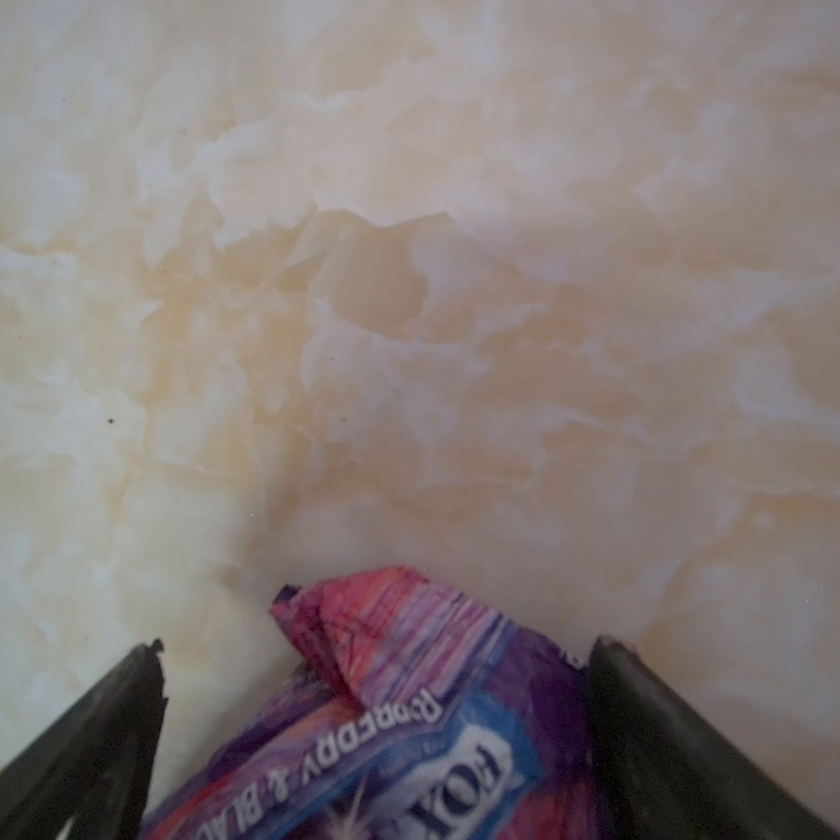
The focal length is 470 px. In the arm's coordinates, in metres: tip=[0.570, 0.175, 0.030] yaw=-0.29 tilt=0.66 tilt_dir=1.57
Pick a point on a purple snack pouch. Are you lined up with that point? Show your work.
Purple snack pouch: pixel (418, 726)
Going straight down, the gripper lands at: (366, 667)
Error right in the image ≈ 0.012 m
Error up in the image ≈ 0.001 m
Image right, in the arm's axes = (cos(yaw), sin(yaw)) = (cos(-0.29), sin(-0.29)) = (0.958, -0.286)
Image up, in the arm's axes = (-sin(yaw), cos(yaw)) = (0.286, 0.958)
Move = error right × image right + error up × image up = 0.012 × (0.958, -0.286) + 0.001 × (0.286, 0.958) = (0.012, -0.002) m
Target = tip + move = (0.570, 0.175) + (0.012, -0.002) = (0.582, 0.173) m
Length of the move = √(0.012² + (-0.002)²) = 0.012 m
Lined up (within 0.02 m)? 0.012 < 0.02, so yes
